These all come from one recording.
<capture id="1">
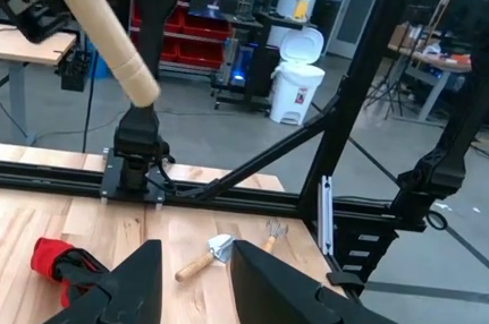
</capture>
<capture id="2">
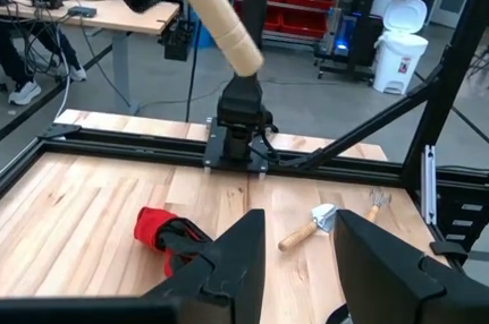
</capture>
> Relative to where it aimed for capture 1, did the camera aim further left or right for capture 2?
left
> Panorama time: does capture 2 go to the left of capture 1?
yes
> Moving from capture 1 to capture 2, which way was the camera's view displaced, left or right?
left
